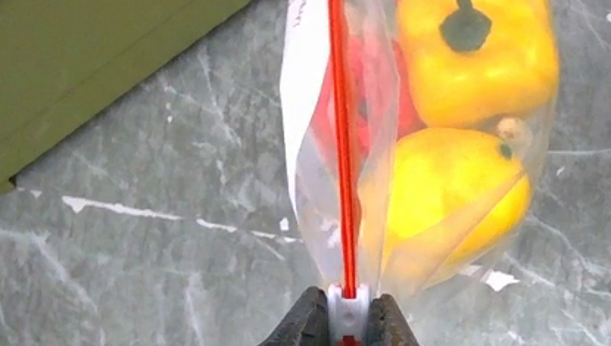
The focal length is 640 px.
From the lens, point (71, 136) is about 19.5 in away.
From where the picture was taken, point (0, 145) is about 17.4 in away.
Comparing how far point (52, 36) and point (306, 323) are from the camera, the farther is point (52, 36).
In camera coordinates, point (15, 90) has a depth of 15.9 in.
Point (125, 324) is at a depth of 17.2 in.
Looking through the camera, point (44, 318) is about 18.1 in away.
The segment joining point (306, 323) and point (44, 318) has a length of 15.6 in.
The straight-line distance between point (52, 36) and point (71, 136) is 5.2 in.
